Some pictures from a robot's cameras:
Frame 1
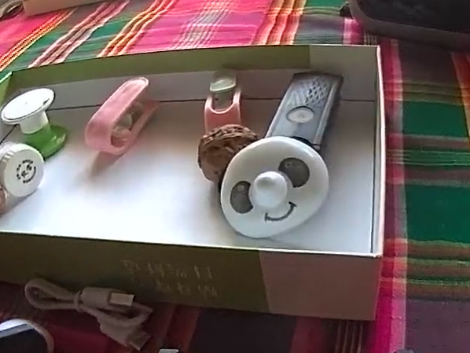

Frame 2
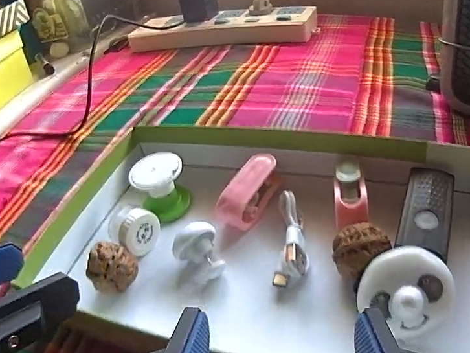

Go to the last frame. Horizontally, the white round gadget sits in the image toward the right.
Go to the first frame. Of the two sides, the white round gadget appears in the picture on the left.
